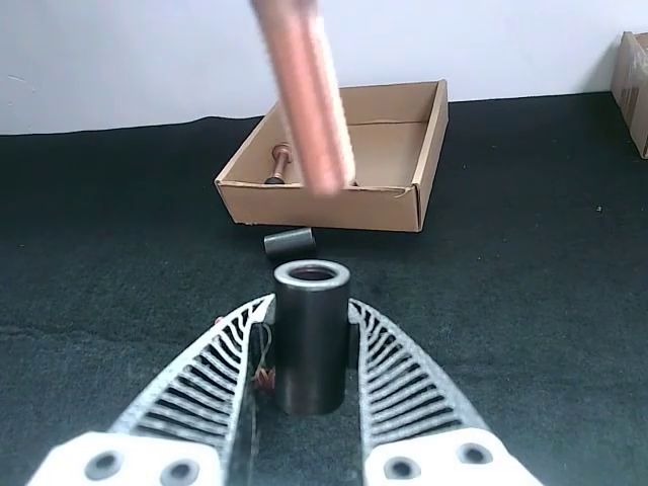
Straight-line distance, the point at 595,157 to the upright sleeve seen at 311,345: 316 mm.
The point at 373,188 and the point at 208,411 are 230 mm apart.
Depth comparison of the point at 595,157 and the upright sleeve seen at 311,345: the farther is the point at 595,157.
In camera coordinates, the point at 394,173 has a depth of 381 mm.
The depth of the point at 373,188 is 302 mm.
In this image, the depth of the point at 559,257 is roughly 278 mm.
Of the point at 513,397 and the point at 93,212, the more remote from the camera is the point at 93,212.
